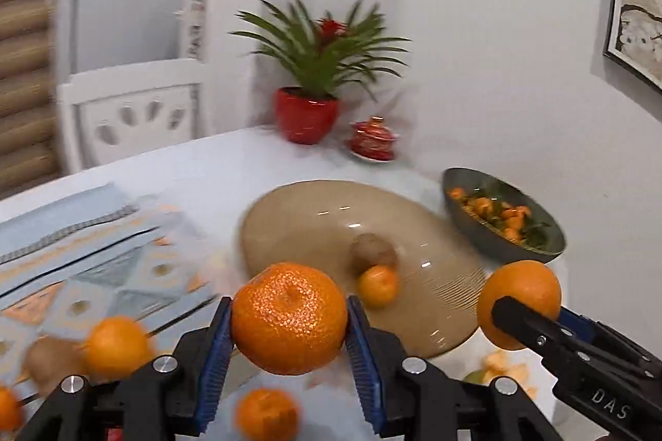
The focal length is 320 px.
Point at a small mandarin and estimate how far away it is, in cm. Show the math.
Position in the image: (378, 286)
Endpoints: (378, 264), (378, 309)
Span in the image = 309 − 264 = 45 px
Actual span ≈ 4.8 cm
Depth = focal length × actual span / span in the image = 320 × 4.8 / 45 = 34.1 cm
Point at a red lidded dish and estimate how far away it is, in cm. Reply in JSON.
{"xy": [373, 139], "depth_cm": 63.4}
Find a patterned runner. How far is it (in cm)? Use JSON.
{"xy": [29, 267], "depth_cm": 27.3}
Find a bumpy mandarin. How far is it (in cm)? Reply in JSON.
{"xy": [289, 309], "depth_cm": 10.4}
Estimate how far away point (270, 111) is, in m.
0.788
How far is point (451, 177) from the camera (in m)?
0.537
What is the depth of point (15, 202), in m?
0.389
